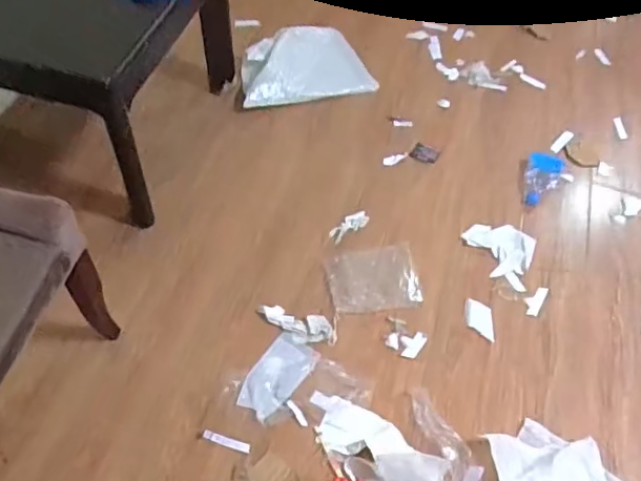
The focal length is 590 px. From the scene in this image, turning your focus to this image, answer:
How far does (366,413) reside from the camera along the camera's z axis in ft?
3.856

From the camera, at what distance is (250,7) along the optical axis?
1.857 meters

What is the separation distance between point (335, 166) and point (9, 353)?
3.155 ft

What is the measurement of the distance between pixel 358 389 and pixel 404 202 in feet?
1.756

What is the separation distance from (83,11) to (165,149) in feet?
1.219

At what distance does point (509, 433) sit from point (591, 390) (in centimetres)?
22.3

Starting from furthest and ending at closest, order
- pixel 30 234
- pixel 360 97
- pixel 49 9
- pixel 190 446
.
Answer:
pixel 360 97, pixel 49 9, pixel 190 446, pixel 30 234

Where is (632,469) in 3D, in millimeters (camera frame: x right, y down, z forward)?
(615, 453, 1175)

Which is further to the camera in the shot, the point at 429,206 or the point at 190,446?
the point at 429,206

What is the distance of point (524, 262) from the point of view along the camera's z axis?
4.724 feet

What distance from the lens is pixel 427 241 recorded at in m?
1.459

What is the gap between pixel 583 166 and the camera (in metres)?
1.663

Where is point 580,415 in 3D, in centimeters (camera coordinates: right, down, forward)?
(53.9, 36.3, 123.4)

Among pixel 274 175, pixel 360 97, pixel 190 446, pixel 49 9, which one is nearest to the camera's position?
pixel 190 446

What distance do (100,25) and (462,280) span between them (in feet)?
3.462

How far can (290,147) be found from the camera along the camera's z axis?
5.367ft

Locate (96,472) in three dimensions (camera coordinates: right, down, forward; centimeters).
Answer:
(-42.2, 43.6, 111.9)

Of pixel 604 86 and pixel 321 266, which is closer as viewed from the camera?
pixel 321 266

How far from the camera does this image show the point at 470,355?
1285 millimetres

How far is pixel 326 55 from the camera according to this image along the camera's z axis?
1.825 m

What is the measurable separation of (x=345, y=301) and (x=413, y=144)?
559 millimetres

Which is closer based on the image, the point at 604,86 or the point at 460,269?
the point at 460,269

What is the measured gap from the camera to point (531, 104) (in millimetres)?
1799
